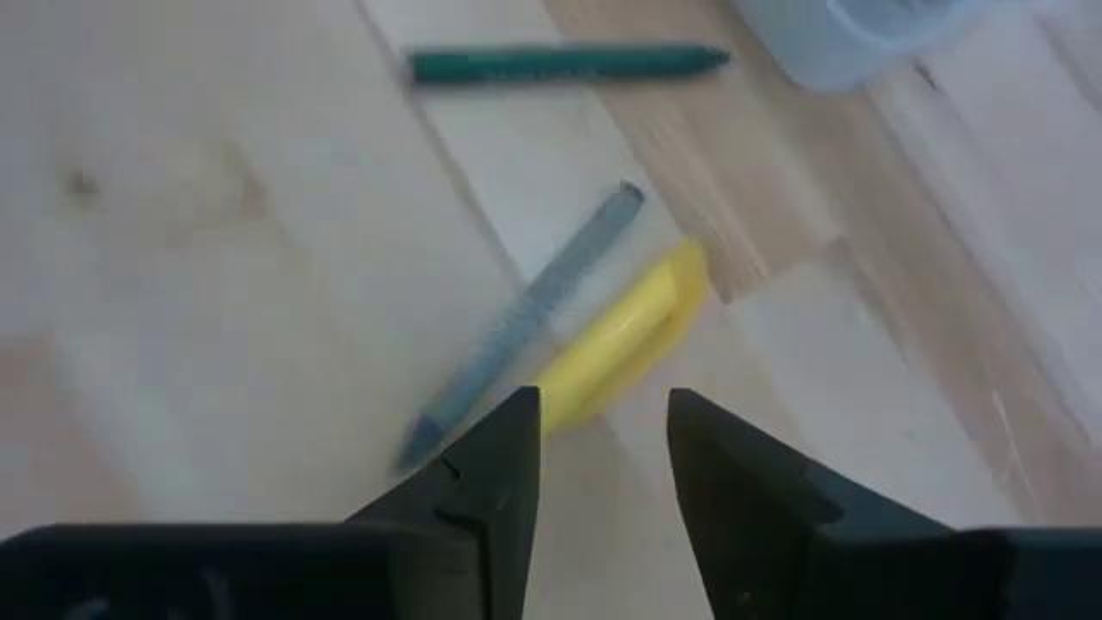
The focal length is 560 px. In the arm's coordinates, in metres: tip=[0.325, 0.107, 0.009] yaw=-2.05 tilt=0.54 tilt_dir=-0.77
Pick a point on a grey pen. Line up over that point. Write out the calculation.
Grey pen: pixel (526, 328)
Going straight down, the gripper lands at: (584, 408)
Gap right in the image ≈ -0.012 m
Gap up in the image ≈ 0.019 m
Image right, in the arm's axes = (cos(yaw), sin(yaw)) = (cos(-2.05), sin(-2.05)) = (-0.461, -0.887)
Image up, in the arm's axes = (-sin(yaw), cos(yaw)) = (0.887, -0.461)
Move = gap right × image right + gap up × image up = -0.012 × (-0.461, -0.887) + 0.019 × (0.887, -0.461) = (0.022, 0.002) m
New position = tip + move = (0.325, 0.107) + (0.022, 0.002) = (0.347, 0.109) m
Distance to move = √(0.022² + 0.002²) = 0.022 m
Lined up to begin with (within 0.02 m)? 0.022 ≥ 0.02, so no
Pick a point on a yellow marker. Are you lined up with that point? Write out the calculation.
Yellow marker: pixel (620, 336)
Going straight down, the gripper lands at: (584, 408)
Gap right in the image ≈ 0.008 m
Gap up in the image ≈ 0.017 m
Image right, in the arm's axes = (cos(yaw), sin(yaw)) = (cos(-2.05), sin(-2.05)) = (-0.461, -0.887)
Image up, in the arm's axes = (-sin(yaw), cos(yaw)) = (0.887, -0.461)
Move = gap right × image right + gap up × image up = 0.008 × (-0.461, -0.887) + 0.017 × (0.887, -0.461) = (0.011, -0.015) m
New position = tip + move = (0.325, 0.107) + (0.011, -0.015) = (0.336, 0.092) m
Distance to move = √(0.011² + (-0.015)²) = 0.019 m
Lined up (within 0.02 m)? 0.019 < 0.02, so yes
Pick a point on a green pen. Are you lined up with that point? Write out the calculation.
Green pen: pixel (570, 64)
Going straight down, the gripper lands at: (584, 408)
Gap right in the image ≈ -0.002 m
Gap up in the image ≈ 0.090 m
Image right, in the arm's axes = (cos(yaw), sin(yaw)) = (cos(-2.05), sin(-2.05)) = (-0.461, -0.887)
Image up, in the arm's axes = (-sin(yaw), cos(yaw)) = (0.887, -0.461)
Move = gap right × image right + gap up × image up = -0.002 × (-0.461, -0.887) + 0.090 × (0.887, -0.461) = (0.081, -0.040) m
New position = tip + move = (0.325, 0.107) + (0.081, -0.040) = (0.406, 0.067) m
Distance to move = √(0.081² + (-0.040)²) = 0.090 m
Lined up (within 0.02 m)? 0.090 ≥ 0.02, so no
